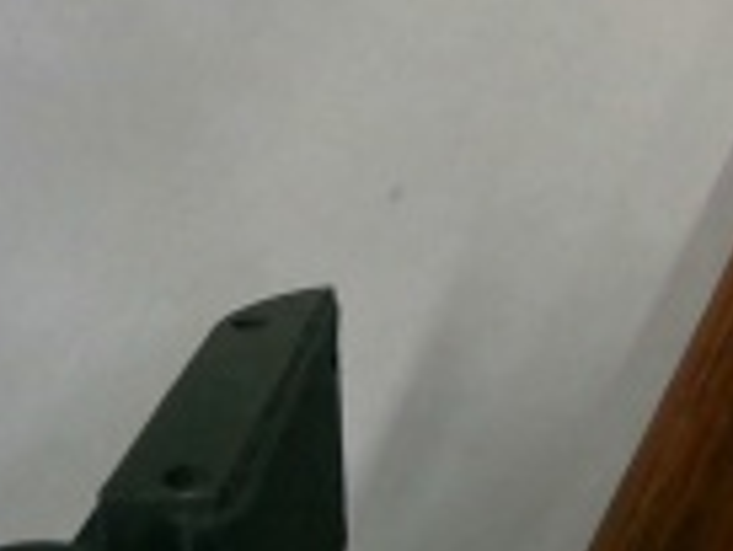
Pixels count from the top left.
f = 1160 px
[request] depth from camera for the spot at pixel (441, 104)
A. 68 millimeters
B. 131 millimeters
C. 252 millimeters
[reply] B. 131 millimeters
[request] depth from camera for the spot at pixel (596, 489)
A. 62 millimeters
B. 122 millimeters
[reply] B. 122 millimeters
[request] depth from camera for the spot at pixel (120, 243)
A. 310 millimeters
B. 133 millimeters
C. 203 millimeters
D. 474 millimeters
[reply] B. 133 millimeters
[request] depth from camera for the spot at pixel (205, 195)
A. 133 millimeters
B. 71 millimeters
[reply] A. 133 millimeters
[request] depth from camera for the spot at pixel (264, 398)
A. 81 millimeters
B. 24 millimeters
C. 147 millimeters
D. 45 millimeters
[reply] A. 81 millimeters
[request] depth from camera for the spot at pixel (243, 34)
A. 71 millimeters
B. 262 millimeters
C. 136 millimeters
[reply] C. 136 millimeters
